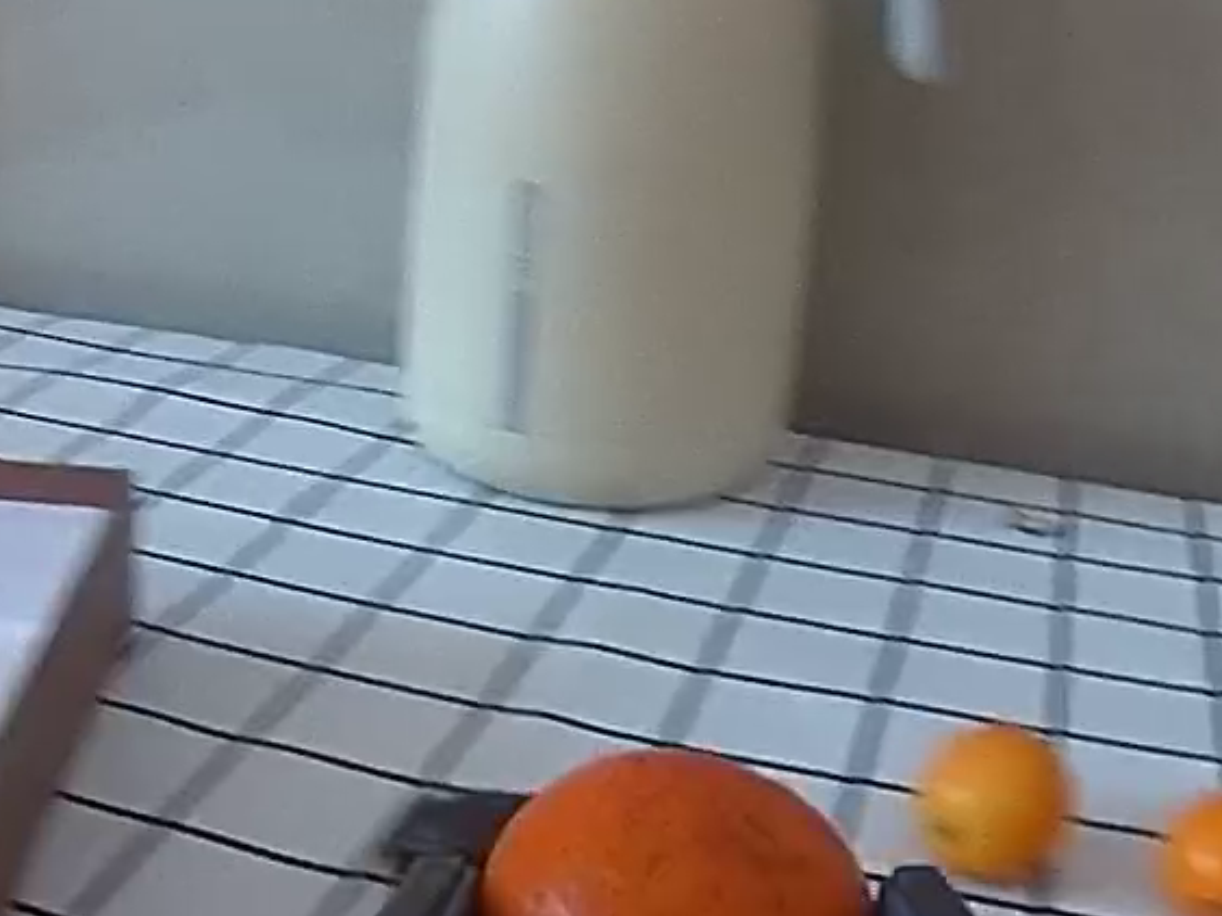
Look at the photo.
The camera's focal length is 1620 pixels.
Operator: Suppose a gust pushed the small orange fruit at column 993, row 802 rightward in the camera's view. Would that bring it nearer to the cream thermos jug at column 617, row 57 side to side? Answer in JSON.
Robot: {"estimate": "no"}
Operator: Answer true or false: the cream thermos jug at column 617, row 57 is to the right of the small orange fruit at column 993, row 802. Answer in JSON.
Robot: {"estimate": "false"}
